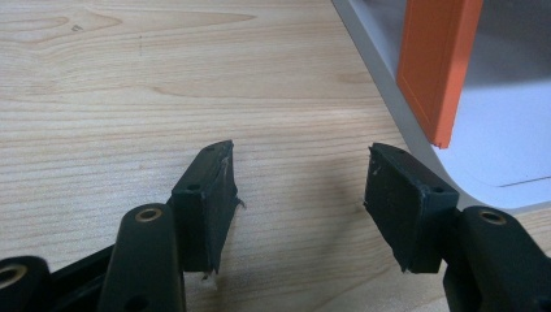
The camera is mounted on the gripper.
Check whether pixel <360, 46> lies at a greater depth than pixel <187, 121>.
yep
So how far away from us is pixel <454, 293> in this picture?
approx. 2.5 inches
Can you tell me which is farther away, pixel <70, 232> or pixel <68, 99>?
pixel <68, 99>
For this image, determine the depth of pixel <267, 87>.
approx. 5.4 inches
How far back from the lens is pixel <226, 90>?
approx. 5.2 inches
What's the 3D distance pixel <454, 293> to pixel <360, 46>?
approx. 5.1 inches
